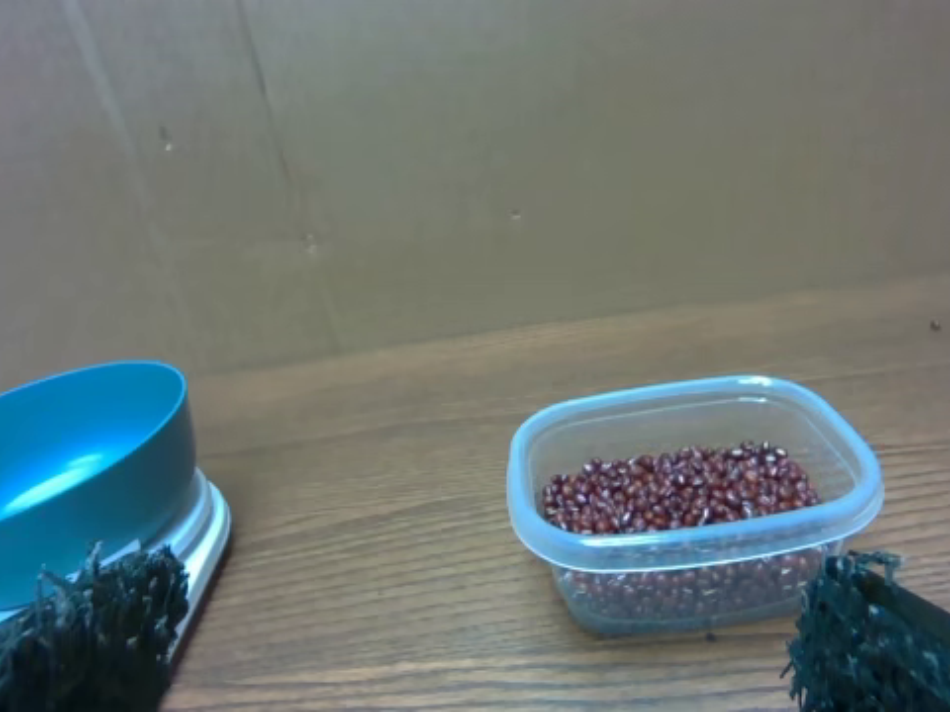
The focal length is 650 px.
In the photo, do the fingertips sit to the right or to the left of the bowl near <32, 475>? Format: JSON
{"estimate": "right"}
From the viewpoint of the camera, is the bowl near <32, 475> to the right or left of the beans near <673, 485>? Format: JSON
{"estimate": "left"}
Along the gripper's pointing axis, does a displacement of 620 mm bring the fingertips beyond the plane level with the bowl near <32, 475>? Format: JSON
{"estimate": true}
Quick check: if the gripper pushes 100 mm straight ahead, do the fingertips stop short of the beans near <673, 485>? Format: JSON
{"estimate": true}
